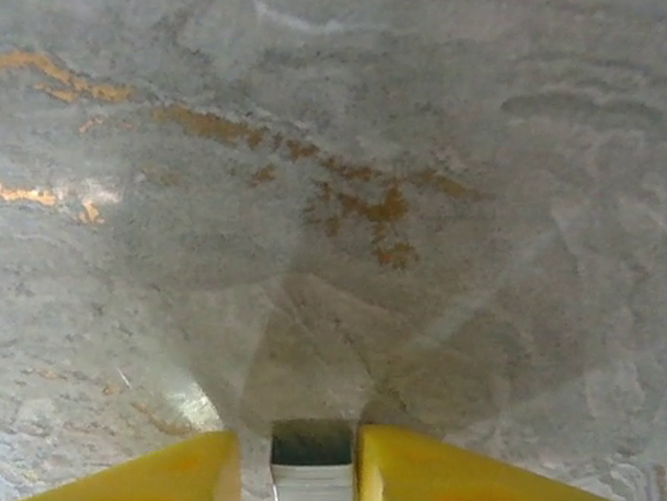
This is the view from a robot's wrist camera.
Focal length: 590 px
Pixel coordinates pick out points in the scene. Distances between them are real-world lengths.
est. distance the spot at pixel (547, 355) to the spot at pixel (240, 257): 45 millimetres
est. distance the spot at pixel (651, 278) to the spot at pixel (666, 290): 3 millimetres
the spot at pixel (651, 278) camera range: 77 millimetres
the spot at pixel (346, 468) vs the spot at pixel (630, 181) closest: the spot at pixel (630, 181)
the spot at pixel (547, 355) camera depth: 84 millimetres
